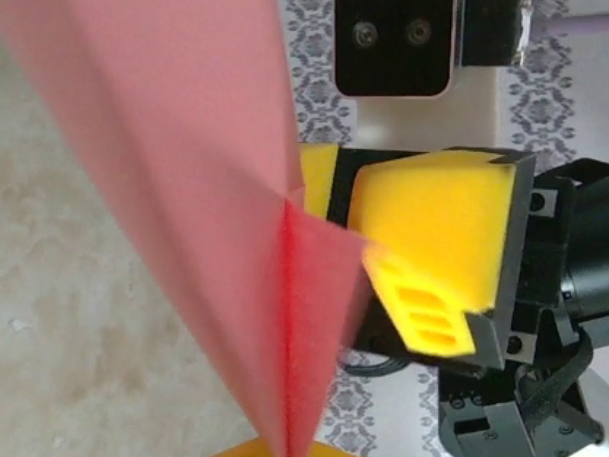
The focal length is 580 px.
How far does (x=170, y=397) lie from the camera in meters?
0.440

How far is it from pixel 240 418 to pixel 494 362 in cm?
47.9

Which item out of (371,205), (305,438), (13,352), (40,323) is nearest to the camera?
(305,438)

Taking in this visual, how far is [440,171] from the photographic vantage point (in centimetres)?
12.0

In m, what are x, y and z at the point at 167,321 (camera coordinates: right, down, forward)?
(-0.109, 0.074, 0.449)

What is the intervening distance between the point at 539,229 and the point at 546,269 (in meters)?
0.013

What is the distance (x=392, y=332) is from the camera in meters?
0.182

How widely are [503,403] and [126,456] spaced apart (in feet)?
0.819

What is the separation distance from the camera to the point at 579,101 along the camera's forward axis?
2.247 ft

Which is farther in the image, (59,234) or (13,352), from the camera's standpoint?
(59,234)

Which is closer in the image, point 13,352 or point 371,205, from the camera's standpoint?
point 371,205

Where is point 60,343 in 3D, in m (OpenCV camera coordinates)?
(-0.139, 0.066, 0.319)

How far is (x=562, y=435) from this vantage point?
0.278m

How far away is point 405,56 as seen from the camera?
0.193 m

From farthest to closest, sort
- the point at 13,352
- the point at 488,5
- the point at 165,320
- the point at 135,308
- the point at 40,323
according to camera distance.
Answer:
1. the point at 165,320
2. the point at 135,308
3. the point at 40,323
4. the point at 13,352
5. the point at 488,5

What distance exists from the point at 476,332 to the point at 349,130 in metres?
0.636

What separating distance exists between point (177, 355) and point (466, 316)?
37.2 cm

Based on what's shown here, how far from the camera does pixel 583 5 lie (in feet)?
2.229

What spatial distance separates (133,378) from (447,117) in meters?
0.294

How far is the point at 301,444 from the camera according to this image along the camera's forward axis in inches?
2.85

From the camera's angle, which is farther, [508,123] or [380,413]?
[380,413]

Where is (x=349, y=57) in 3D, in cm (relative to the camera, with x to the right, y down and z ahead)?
(1.5, -5.8, 20.1)

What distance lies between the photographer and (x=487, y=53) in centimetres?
18.7
